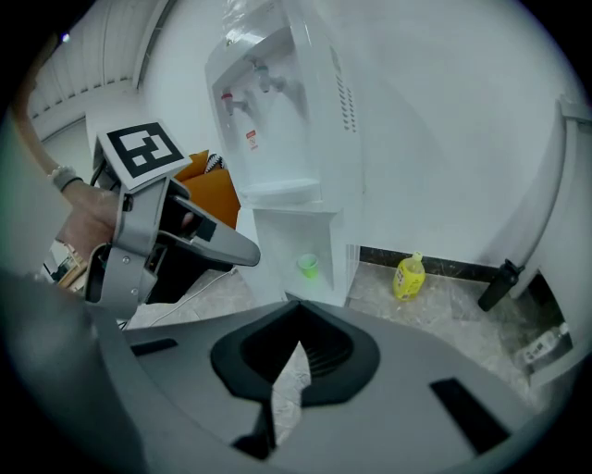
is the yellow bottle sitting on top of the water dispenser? No, it's on the floor beside the dispenser.
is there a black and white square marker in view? Yes, on the left.
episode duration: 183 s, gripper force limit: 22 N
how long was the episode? The episode lasted 183 s.
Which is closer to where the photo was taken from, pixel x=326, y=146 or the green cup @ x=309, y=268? pixel x=326, y=146
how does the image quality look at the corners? The corners are dark from the wide fisheye-style lens.
